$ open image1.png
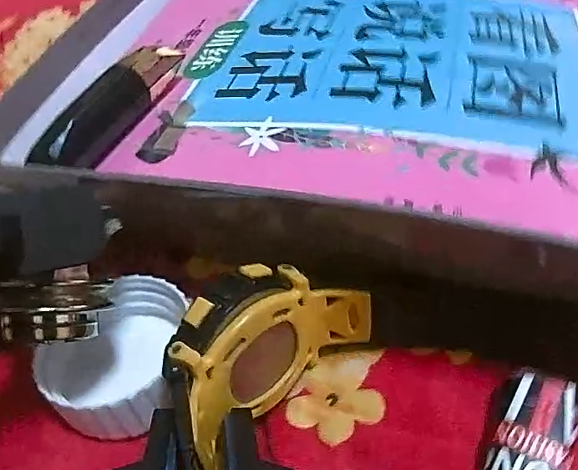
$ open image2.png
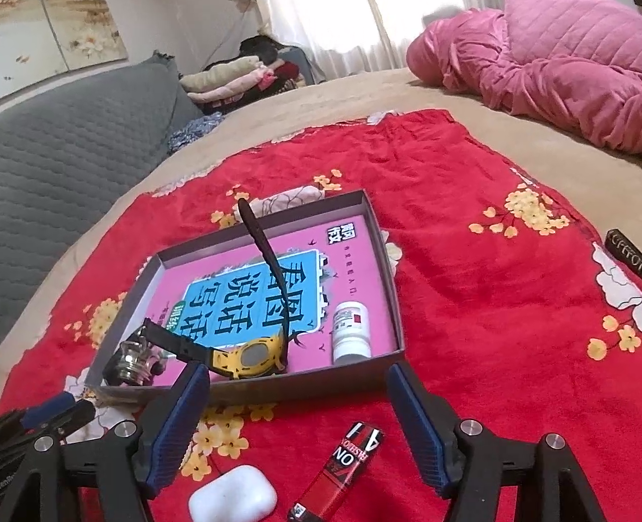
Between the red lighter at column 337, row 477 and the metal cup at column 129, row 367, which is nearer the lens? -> The red lighter.
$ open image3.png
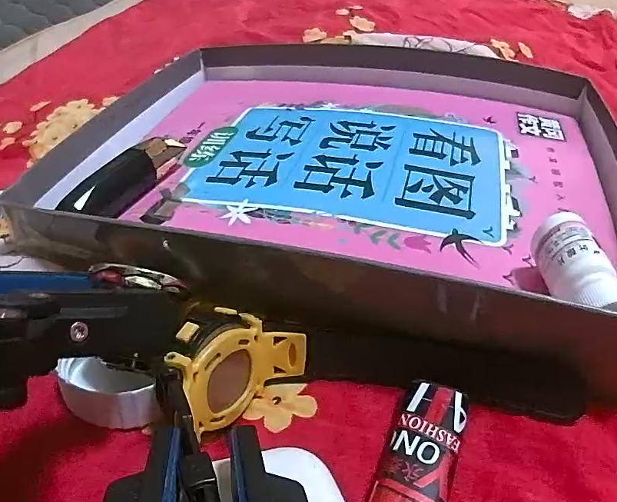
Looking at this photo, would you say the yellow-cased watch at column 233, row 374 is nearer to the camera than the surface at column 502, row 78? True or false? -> True.
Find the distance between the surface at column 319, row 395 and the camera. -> Approx. 15.9 cm.
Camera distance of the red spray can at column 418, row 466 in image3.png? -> Approx. 12.7 cm.
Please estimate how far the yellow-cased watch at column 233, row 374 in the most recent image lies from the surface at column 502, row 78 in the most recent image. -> Approx. 27.5 cm.
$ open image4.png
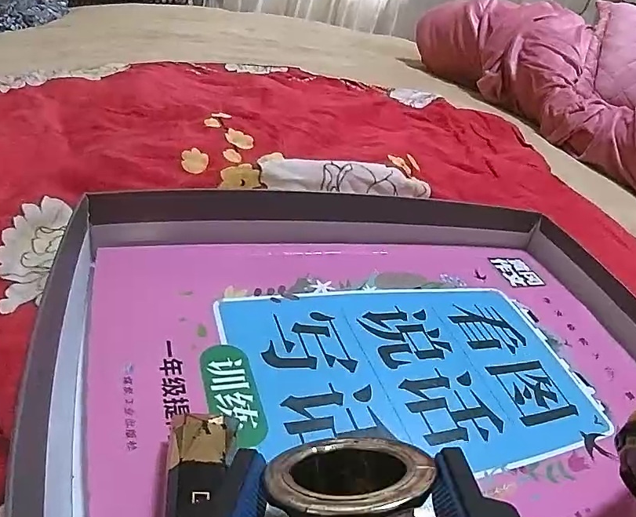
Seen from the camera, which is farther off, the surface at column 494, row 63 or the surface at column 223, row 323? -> The surface at column 494, row 63.
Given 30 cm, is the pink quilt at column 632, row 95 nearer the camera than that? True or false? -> False.
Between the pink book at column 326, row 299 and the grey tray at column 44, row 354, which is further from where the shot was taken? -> The pink book.
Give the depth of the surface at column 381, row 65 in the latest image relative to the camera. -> Approx. 99.8 cm.
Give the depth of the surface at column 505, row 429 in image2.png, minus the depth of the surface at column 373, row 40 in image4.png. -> -128.9 cm.
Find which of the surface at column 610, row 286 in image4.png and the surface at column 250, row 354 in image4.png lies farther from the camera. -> The surface at column 610, row 286 in image4.png.
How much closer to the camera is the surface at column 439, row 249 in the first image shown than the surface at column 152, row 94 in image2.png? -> 117.1 cm.
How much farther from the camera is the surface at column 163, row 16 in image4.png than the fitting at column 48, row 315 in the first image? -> 107.7 cm.
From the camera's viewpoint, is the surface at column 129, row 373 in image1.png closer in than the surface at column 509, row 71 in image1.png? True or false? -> True.
